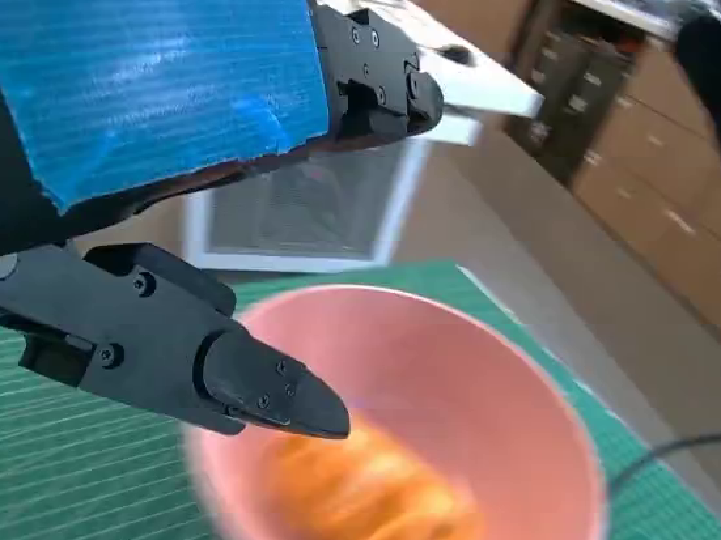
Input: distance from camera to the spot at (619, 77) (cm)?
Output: approximately 239.1 cm
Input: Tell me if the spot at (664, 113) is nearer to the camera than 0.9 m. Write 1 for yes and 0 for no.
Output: 0
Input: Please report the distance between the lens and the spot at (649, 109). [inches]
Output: approximately 86.6 in
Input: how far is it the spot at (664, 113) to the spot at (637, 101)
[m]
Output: approximately 0.149 m
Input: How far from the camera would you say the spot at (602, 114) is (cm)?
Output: approximately 247.6 cm
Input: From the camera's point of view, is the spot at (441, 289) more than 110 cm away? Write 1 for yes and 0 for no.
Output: 0
